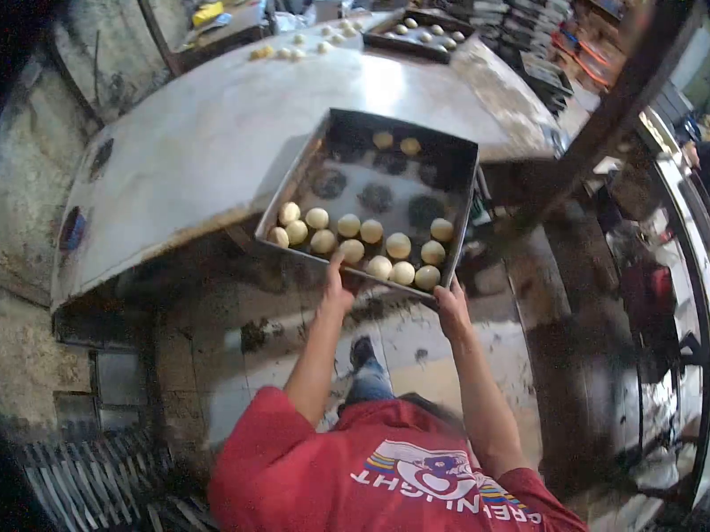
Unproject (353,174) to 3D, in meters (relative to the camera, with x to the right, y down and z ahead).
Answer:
(-0.007, -0.234, 0.669)

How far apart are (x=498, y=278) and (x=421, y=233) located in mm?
1052

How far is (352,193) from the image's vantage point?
65.3 centimetres

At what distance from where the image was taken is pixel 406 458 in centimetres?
25.5

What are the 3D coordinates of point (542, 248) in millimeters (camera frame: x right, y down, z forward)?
(1085, -112, 1314)

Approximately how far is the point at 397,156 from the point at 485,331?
1129 mm

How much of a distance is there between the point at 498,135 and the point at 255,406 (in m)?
0.884

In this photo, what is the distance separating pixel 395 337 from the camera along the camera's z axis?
1.408 m

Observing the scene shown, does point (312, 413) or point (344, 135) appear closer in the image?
point (312, 413)

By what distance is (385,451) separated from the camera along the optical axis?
0.269 meters

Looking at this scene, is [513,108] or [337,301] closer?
[337,301]

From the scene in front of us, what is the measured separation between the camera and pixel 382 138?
655mm

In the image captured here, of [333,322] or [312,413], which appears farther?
[333,322]

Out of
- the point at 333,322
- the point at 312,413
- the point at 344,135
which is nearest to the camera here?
the point at 312,413

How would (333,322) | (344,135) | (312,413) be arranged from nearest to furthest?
1. (312,413)
2. (333,322)
3. (344,135)

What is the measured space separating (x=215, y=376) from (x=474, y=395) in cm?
159.7

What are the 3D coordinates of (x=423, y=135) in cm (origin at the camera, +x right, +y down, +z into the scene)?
(16.8, -33.5, 62.6)

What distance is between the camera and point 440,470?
0.760 feet

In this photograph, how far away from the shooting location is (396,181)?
64.4cm

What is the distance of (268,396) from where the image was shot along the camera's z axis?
0.332m

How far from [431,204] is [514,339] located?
1137mm

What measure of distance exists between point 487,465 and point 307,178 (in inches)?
29.37

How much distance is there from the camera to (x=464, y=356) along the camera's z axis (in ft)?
1.368
